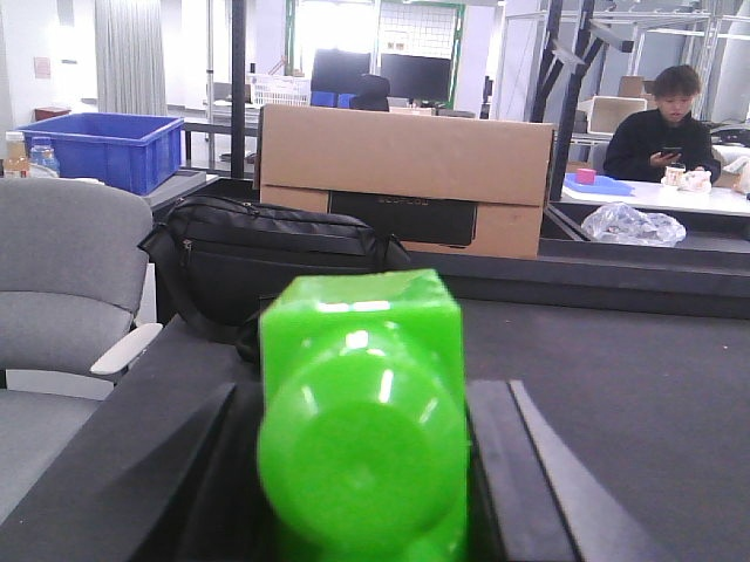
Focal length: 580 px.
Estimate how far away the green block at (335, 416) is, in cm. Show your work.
True size ≈ 2.8 cm
Edges: (264, 416), (465, 416)
Size in pixels = 465 − 264 = 201 px
Distance from the camera = focal length × true size / size in pixels = 580 × 2.8 / 201 = 8.1 cm
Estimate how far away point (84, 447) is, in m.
0.53
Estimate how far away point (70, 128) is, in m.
1.67
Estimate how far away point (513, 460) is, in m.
0.08
